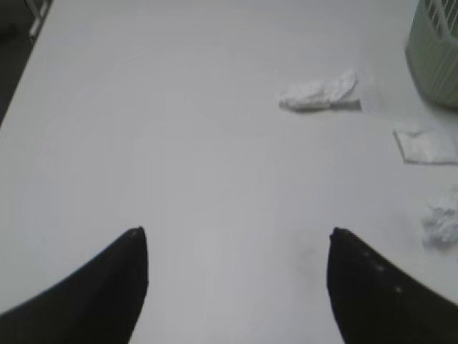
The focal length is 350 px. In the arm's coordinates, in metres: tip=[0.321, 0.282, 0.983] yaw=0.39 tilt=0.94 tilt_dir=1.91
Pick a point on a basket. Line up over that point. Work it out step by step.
Basket: pixel (433, 39)
Where the gripper would land: (214, 340)
Gap right in the image ≈ 0.228 m
Gap up in the image ≈ 0.294 m
Image right, in the arm's axes = (cos(yaw), sin(yaw)) = (cos(0.39), sin(0.39)) = (0.925, 0.380)
Image up, in the arm's axes = (-sin(yaw), cos(yaw)) = (-0.380, 0.925)
Move = gap right · image right + gap up · image up = 0.228 · (0.925, 0.380) + 0.294 · (-0.380, 0.925) = (0.099, 0.359) m
Goal = tip + move = (0.321, 0.282) + (0.099, 0.359) = (0.420, 0.641) m
Length of the move = √(0.099² + 0.359²) = 0.372 m
Already lined up (within 0.02 m)? 0.372 ≥ 0.02, so no
